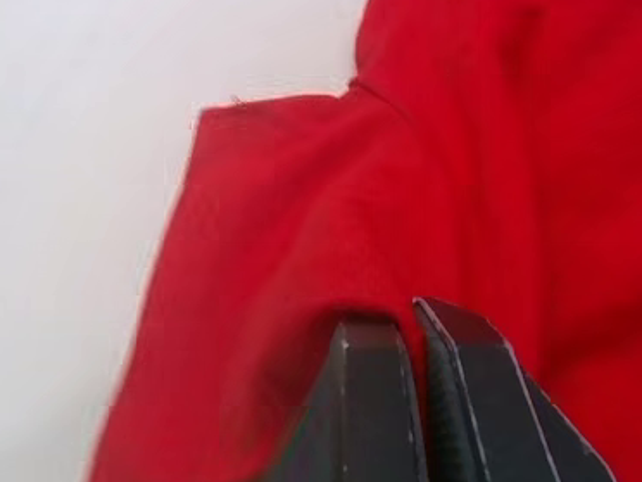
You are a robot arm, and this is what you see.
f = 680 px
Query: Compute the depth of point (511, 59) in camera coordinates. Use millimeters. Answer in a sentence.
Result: Point (511, 59) has a depth from the camera of 174 mm.
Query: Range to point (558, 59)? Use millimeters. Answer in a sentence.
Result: In this image, the depth of point (558, 59) is roughly 173 mm.
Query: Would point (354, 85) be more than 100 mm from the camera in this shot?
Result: yep
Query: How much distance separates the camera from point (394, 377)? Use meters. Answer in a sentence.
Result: Point (394, 377) lies at roughly 0.069 m from the camera.
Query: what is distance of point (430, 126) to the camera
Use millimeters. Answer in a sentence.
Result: From the viewpoint of this photo, point (430, 126) is 155 mm away.
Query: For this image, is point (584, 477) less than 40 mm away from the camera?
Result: nope
